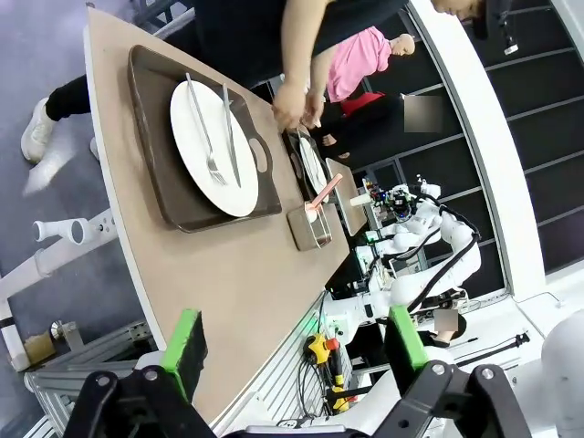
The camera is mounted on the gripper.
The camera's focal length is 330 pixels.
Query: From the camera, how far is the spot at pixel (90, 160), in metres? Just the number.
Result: 1.26
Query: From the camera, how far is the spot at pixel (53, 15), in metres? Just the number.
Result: 1.10
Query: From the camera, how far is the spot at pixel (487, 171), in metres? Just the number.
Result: 4.17
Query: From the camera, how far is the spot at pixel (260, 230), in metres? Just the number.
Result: 0.67
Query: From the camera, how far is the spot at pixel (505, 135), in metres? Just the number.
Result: 3.94
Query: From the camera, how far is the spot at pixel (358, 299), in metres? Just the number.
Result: 1.27
